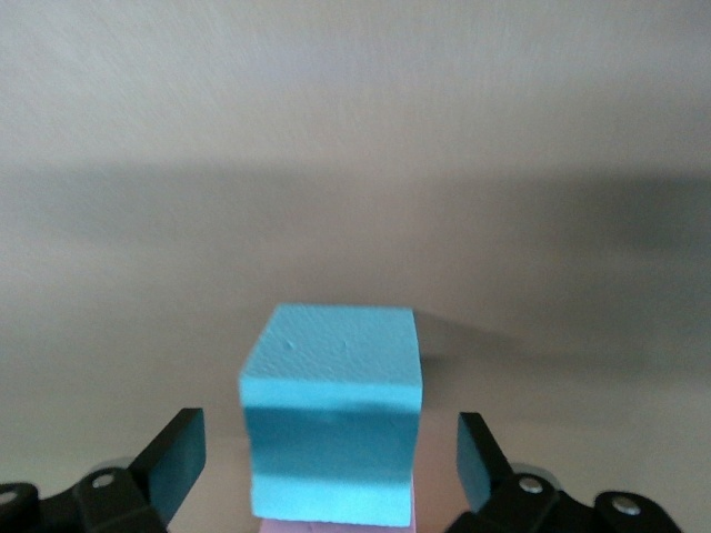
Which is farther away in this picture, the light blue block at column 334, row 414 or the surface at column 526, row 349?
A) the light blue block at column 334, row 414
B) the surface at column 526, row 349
B
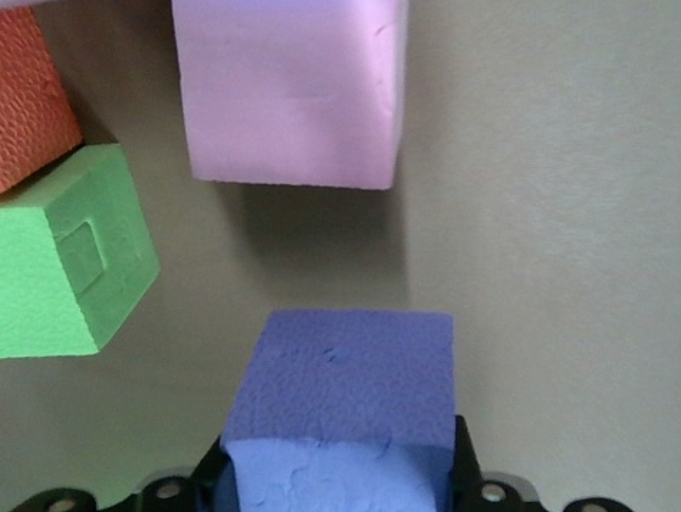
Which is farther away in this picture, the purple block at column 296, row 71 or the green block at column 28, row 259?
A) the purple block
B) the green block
B
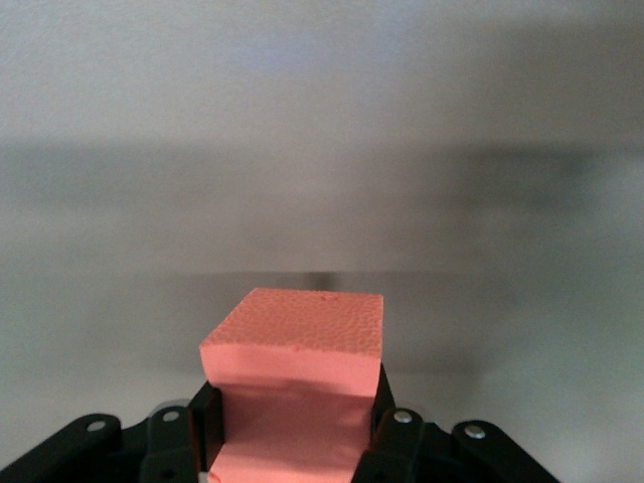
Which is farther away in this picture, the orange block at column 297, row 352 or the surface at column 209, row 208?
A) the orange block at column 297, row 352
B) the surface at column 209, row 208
B
